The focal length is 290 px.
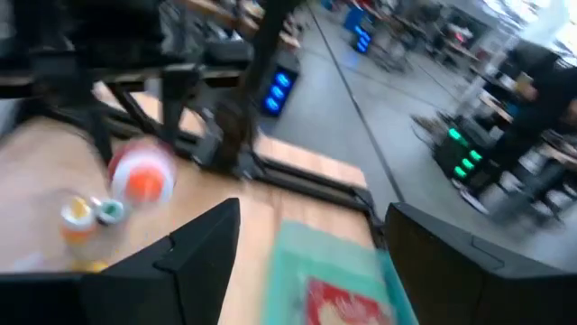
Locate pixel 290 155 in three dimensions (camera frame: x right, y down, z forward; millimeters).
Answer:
(11, -13, 785)

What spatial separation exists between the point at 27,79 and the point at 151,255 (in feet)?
0.692

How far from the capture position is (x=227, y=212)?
9.1 cm

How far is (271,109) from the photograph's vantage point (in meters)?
2.647

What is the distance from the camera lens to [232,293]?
438mm

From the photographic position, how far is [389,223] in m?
0.100

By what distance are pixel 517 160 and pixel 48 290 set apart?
3.500 m

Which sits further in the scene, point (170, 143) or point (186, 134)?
point (186, 134)

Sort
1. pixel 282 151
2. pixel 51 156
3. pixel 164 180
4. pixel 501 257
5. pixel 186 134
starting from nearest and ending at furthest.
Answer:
pixel 501 257 < pixel 164 180 < pixel 51 156 < pixel 186 134 < pixel 282 151

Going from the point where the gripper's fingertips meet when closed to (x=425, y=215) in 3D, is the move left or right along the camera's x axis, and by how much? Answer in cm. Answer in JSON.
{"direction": "right", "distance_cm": 3.2}

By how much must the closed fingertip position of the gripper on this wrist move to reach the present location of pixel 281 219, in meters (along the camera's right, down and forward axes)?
(-0.020, 0.101, 0.486)

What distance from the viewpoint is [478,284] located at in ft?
0.200

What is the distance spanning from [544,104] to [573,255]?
1.773 metres

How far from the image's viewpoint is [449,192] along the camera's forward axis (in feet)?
10.074

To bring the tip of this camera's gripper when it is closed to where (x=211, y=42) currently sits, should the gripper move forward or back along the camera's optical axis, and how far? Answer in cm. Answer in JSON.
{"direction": "forward", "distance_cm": 10.6}

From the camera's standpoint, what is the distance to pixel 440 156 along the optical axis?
3.536 meters

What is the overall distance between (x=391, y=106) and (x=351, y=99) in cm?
84.1

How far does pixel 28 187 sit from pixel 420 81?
669.3 centimetres

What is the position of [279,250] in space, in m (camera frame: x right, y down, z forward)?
(-0.013, 0.159, 0.518)

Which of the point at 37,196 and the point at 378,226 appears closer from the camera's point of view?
the point at 37,196

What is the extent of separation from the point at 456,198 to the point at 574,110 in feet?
3.890

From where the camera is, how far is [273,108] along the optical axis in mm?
2638

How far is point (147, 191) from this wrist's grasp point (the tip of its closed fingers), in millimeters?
80

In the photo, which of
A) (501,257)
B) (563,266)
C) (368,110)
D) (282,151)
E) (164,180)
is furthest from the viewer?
(368,110)

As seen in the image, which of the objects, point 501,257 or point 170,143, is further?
point 170,143

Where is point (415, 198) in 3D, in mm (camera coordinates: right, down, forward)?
(1186, 345, 2691)

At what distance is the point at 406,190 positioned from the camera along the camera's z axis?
9.011 ft
